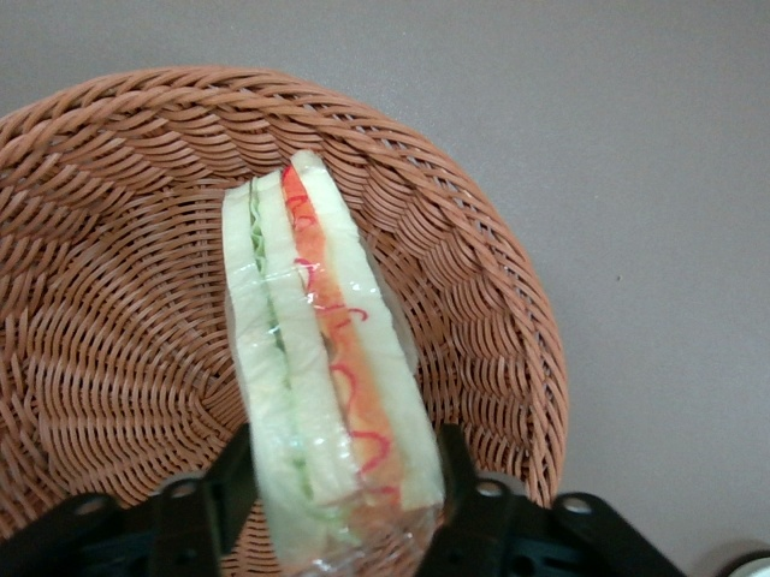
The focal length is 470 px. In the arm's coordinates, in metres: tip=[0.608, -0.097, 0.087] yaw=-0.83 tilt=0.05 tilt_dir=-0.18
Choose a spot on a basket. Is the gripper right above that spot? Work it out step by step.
Basket: at (118, 387)
Spot straight below the gripper: (353, 444)
Offset right in the picture ≈ -0.119 m
Offset up in the picture ≈ -0.002 m
Picture right, in the arm's axes = (cos(yaw), sin(yaw)) = (cos(-0.83), sin(-0.83)) = (0.675, -0.738)
Picture up, in the arm's axes = (-sin(yaw), cos(yaw)) = (0.738, 0.675)
Move = offset right · picture right + offset up · picture up = -0.119 · (0.675, -0.738) + (-0.002) · (0.738, 0.675) = (-0.082, 0.086) m
Target = tip + move = (0.608, -0.097) + (-0.082, 0.086) = (0.526, -0.011) m
Distance to move = √((-0.082)² + 0.086²) = 0.119 m
Lined up (within 0.02 m)? 0.119 ≥ 0.02, so no
